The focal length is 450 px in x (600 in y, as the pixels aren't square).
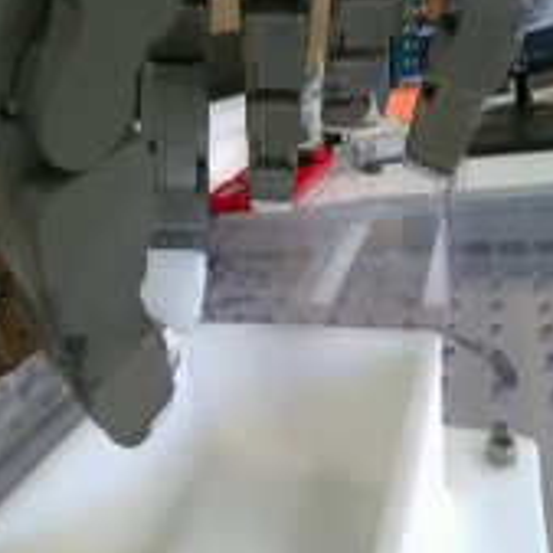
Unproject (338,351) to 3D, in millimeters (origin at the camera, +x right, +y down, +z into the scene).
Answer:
(21, 19, 156)

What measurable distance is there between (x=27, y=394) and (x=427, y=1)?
1030 mm

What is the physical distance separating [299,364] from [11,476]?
0.18 metres

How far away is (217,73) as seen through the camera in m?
1.26

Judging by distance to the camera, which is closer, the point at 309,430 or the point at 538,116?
the point at 309,430

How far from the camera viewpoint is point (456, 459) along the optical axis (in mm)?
168

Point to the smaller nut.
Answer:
[171, 345]

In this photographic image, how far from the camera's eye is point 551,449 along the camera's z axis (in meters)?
0.19

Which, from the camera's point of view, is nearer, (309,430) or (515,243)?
(309,430)

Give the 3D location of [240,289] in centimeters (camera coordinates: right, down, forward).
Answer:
(-3.0, 0.8, 36.9)

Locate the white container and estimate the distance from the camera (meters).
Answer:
(269, 502), 0.162 meters

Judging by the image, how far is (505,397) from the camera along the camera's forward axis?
8.50 inches

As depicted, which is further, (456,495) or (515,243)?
(515,243)

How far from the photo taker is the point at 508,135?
0.85 meters

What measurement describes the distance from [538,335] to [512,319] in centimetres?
2.0

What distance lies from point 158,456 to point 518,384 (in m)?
0.17

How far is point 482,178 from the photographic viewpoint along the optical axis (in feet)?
2.41

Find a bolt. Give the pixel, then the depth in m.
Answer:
(502, 446), 0.167 m

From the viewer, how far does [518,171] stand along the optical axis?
727 mm

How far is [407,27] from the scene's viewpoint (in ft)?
3.45
